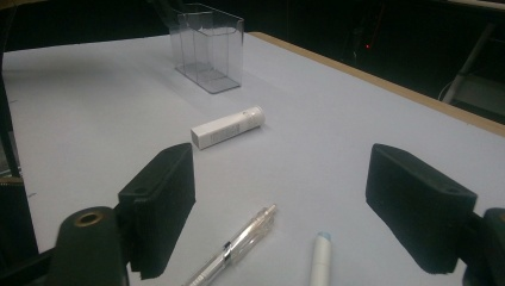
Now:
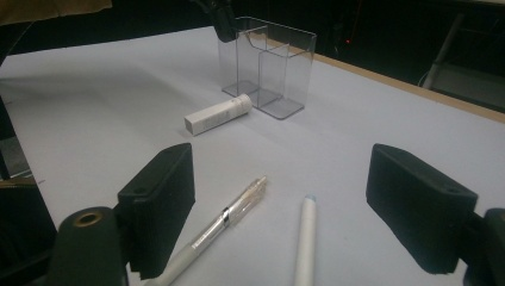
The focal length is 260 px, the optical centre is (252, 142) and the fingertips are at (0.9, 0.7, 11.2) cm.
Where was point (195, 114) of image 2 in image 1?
[203, 127]
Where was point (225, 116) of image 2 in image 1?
[235, 129]
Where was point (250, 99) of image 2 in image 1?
[262, 111]
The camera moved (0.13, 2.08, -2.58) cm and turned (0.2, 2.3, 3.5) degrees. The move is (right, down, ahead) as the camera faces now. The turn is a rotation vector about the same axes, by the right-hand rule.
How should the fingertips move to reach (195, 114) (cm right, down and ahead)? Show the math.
In image 1: (203, 127)
Lens distortion: small
Without the rotation = (203, 127) rotated by (-0.2, -2.3, -3.5) degrees = (191, 131)
Shift in y = 131 − 114 = 17 px
Pixels from centre = 131 − 142 = -11 px
Depth = (focal length × move down − pixels from centre × move ahead) / shift = (260 × 2.08 − (-11) × (-2.58)) / 17 = (540.8 − 28.38) / 17 = 512.42 / 17 = 30.1 cm
Right of the camera = (x − centre x) × depth / focal length = (195 − 252) × 30.1 / 260 = -6.6 cm
Down from the camera = (y − centre y) × depth / focal length = (114 − 142) × 30.1 / 260 = -3.2 cm
From the fingertips = (right, down, depth) − fingertips = (-6.6, -3.2, 30.1) − (0.9, 0.7, 11.2) = (-7.5, -3.9, 18.9) cm
If I closed now, would that point be between the fingertips? no
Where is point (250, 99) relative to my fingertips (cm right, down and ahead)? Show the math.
In image 1: (262, 111)
Lens distortion: small
Without the rotation = (262, 111) rotated by (-0.2, -2.3, -3.5) degrees = (250, 112)
Shift in y = 112 − 99 = 13 px
Pixels from centre = 112 − 142 = -30 px
Depth = (focal length × move down − pixels from centre × move ahead) / shift = (260 × 2.08 − (-30) × (-2.58)) / 13 = (540.8 − 77.4) / 13 = 463.4 / 13 = 35.6 cm
Right of the camera = (x − centre x) × depth / focal length = (250 − 252) × 35.6 / 260 = -0.3 cm
Down from the camera = (y − centre y) × depth / focal length = (99 − 142) × 35.6 / 260 = -5.9 cm
From the fingertips = (right, down, depth) − fingertips = (-0.3, -5.9, 35.6) − (0.9, 0.7, 11.2) = (-1.2, -6.6, 24.4) cm
If I closed now, would that point be between the fingertips? no
